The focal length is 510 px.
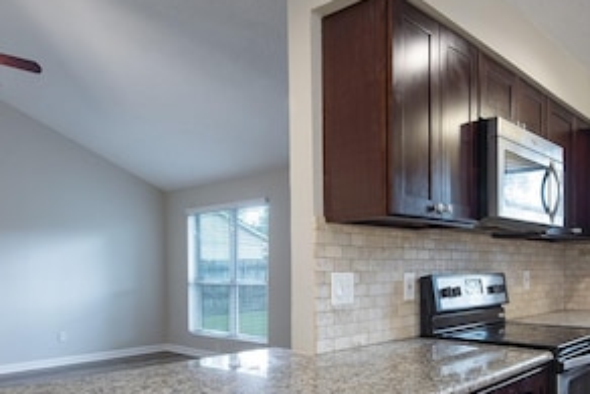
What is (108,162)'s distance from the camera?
797cm

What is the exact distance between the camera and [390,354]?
180cm

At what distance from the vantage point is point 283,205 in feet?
21.3

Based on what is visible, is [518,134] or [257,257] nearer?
[518,134]

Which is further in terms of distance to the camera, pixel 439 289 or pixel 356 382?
pixel 439 289

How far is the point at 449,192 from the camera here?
2.02 m

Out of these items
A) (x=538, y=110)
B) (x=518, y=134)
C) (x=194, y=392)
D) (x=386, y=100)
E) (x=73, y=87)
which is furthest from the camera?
(x=73, y=87)

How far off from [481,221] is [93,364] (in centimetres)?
633

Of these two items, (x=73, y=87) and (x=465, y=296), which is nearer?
(x=465, y=296)

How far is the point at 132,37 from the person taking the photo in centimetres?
470

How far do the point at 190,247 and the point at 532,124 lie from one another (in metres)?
6.06

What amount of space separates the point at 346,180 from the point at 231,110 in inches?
144

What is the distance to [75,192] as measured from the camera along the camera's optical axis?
7595mm

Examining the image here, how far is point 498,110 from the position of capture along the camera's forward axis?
238cm

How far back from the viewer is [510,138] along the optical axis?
7.22 ft

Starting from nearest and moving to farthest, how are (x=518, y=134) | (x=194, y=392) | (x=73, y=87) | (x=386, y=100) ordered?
(x=194, y=392)
(x=386, y=100)
(x=518, y=134)
(x=73, y=87)

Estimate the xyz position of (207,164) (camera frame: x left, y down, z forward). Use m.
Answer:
(1.05, -0.35, 6.95)

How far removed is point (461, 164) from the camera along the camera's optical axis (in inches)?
82.6

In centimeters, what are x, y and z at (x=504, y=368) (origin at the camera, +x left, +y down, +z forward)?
(-68, 56, 152)

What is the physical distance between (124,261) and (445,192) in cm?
672

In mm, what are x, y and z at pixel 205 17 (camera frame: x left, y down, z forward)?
(588, -1236, 4050)

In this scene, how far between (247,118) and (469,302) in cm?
354

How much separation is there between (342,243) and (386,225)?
247 millimetres
